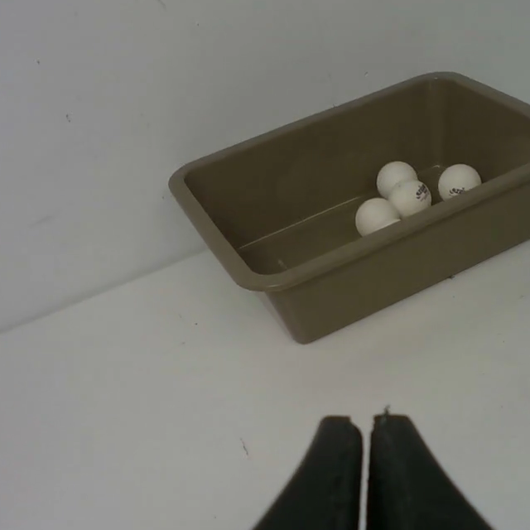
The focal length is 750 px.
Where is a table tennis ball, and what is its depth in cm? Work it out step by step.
Pixel: (395, 172)
Edge pixels: (377, 187), (410, 165)
Size in pixels = sqrt((410 - 377)^2 + (187 - 165)^2) = 40 px
True size: about 3.8 cm
Depth = focal length * true size / size in pixels = 750 * 3.8 / 40 = 71.2 cm
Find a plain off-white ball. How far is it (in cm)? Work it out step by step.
Pixel: (376, 214)
Edge pixels: (355, 223), (392, 206)
Size in pixels = sqrt((392 - 355)^2 + (223 - 206)^2) = 41 px
True size: about 3.7 cm
Depth = focal length * true size / size in pixels = 750 * 3.7 / 41 = 67.7 cm
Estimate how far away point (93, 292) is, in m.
0.70
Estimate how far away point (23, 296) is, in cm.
66.7
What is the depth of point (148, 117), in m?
0.64
